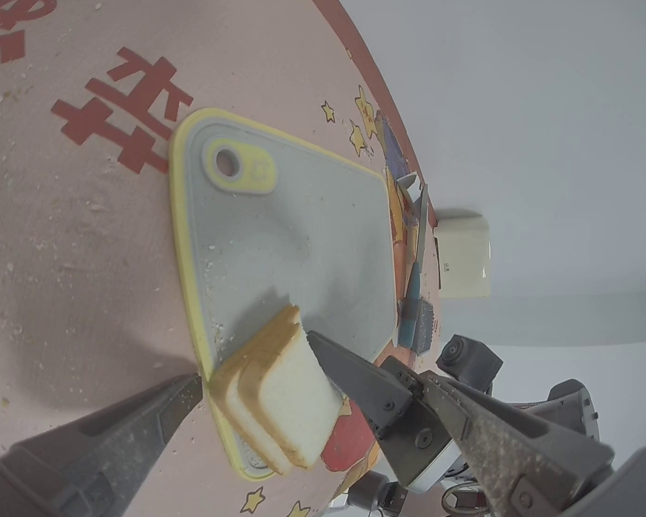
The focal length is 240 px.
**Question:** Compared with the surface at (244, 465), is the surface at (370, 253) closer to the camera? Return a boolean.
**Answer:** false

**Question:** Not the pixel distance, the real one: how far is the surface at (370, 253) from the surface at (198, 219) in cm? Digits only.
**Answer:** 17.7

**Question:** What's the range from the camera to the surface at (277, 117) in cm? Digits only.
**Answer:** 13.6

